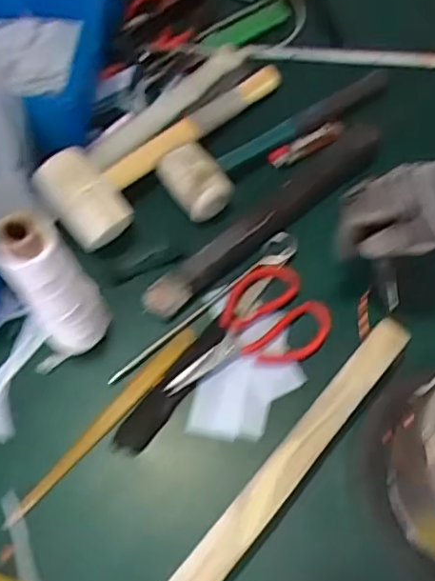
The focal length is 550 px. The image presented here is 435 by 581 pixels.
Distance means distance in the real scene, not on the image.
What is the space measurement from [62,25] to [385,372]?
0.499 metres

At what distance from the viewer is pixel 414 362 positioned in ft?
1.567

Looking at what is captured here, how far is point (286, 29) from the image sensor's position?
66.0 cm

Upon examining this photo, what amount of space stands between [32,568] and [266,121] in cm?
49.2

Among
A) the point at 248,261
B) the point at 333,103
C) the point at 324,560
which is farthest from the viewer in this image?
the point at 333,103

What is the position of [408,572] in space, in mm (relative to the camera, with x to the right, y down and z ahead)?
(150, 221, 423)

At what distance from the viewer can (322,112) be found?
0.604 metres

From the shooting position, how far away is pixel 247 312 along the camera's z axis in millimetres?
529

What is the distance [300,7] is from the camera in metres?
0.662

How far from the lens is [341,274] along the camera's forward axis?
54.3cm

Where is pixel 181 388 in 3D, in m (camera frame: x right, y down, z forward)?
(-0.032, 0.086, 0.484)

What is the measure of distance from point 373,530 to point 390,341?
0.154 metres

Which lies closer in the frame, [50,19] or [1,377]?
[1,377]

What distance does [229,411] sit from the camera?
48.7 cm

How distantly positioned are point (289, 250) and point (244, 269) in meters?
0.049

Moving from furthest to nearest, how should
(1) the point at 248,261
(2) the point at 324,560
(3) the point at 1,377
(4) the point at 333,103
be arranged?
(4) the point at 333,103 > (1) the point at 248,261 > (3) the point at 1,377 > (2) the point at 324,560

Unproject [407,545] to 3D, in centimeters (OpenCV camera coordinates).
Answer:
(15.2, 20.3, 43.1)

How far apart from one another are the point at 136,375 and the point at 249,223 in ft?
0.588

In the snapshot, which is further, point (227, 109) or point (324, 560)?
point (227, 109)

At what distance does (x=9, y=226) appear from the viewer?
1.217ft

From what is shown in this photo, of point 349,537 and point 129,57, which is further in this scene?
point 129,57

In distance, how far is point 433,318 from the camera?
0.525 meters
